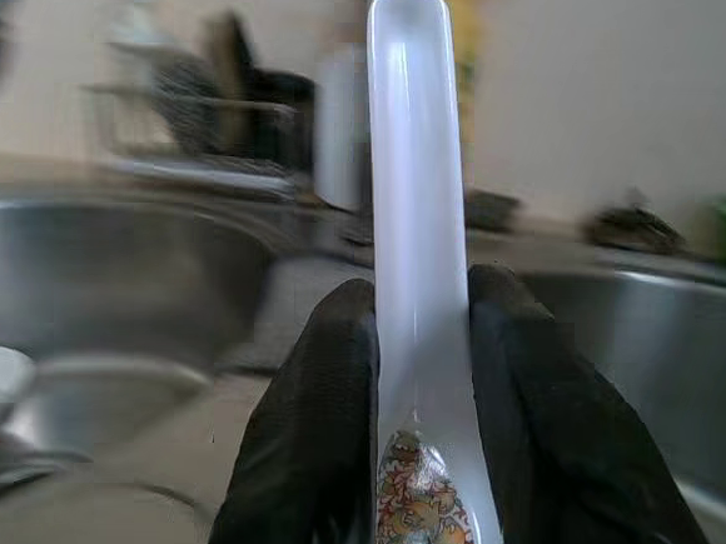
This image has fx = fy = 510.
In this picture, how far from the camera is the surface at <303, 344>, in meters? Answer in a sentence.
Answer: The surface at <303, 344> appears at a camera distance of 0.077m.
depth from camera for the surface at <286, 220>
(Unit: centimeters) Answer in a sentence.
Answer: From where the picture was taken, the surface at <286, 220> is about 42.7cm away.
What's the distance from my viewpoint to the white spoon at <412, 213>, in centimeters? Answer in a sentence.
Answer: The distance from the camera to the white spoon at <412, 213> is 9.5cm.
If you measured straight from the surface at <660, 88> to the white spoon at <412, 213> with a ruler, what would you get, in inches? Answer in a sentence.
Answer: The direct distance between the surface at <660, 88> and the white spoon at <412, 213> works out to 16.6in.
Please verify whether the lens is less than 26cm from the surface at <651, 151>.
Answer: No.
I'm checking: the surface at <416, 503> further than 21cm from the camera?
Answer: No.
